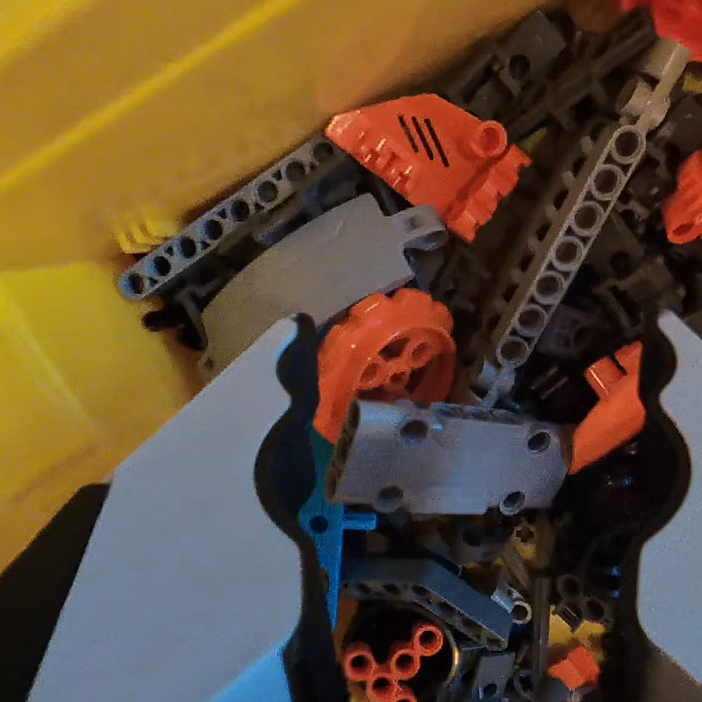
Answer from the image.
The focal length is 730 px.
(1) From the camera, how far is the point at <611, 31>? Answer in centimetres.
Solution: Roughly 14.1 centimetres.
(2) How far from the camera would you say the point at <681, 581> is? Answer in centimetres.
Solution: Somewhere near 7.1 centimetres.
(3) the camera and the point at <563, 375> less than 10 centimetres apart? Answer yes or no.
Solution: No.
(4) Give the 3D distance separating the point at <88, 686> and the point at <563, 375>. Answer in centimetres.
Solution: Somewhere around 11.0 centimetres.
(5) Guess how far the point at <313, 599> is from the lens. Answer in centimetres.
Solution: I'd say 7.7 centimetres.
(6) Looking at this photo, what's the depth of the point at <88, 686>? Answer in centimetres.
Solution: Roughly 7.2 centimetres.
